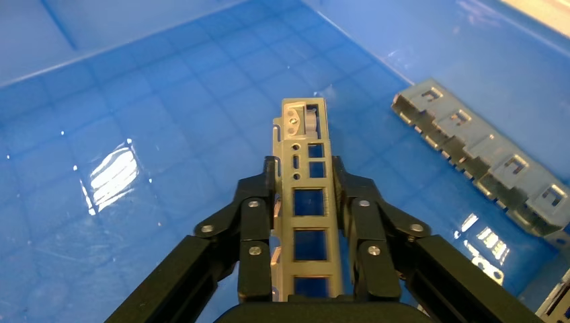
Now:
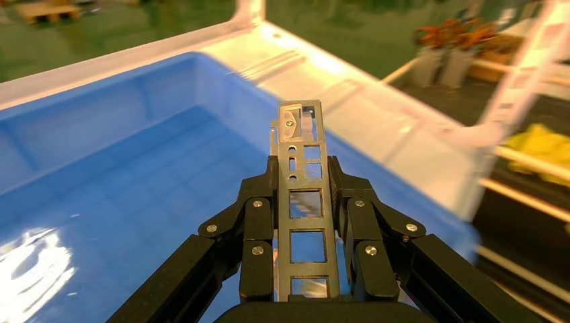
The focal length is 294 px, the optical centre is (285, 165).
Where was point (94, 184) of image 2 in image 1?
[141, 76]
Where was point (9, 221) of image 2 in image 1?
[40, 109]
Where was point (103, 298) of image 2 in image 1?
[133, 225]
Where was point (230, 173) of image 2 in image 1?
[321, 80]
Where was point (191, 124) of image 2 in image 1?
[271, 11]
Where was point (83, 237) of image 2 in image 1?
[118, 140]
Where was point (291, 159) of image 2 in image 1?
moved
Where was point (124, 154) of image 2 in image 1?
[181, 42]
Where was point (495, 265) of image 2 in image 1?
out of view
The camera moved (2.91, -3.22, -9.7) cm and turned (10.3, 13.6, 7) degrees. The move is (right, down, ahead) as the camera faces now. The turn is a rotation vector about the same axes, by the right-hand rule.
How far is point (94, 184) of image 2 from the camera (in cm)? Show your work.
Match in image 1: (141, 76)
Lens distortion: small
Corrected for the turn = (141, 76) rotated by (-10.3, -13.6, -7) degrees = (40, 146)
Disparity in x = 40 - 94 = -54 px
Pixels from centre = 40 - 285 = -245 px
Depth = (focal length * move right - pixels from centre * move ahead) / disparity = (294 * 2.91 - (-245) * (-9.7)) / (-54) = (855.54 - 2376.5) / (-54) = -1520.96 / (-54) = 28.2 cm
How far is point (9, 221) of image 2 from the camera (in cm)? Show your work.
Match in image 1: (40, 109)
Lens distortion: small
Corrected for the turn = (40, 109) rotated by (-10.3, -13.6, -7) degrees = (-110, 198)
Disparity in x = -110 - 9 = -119 px
Pixels from centre = -110 - 285 = -395 px
Depth = (focal length * move right - pixels from centre * move ahead) / disparity = (294 * 2.91 - (-395) * (-9.7)) / (-119) = (855.54 - 3831.5) / (-119) = -2975.96 / (-119) = 25.0 cm
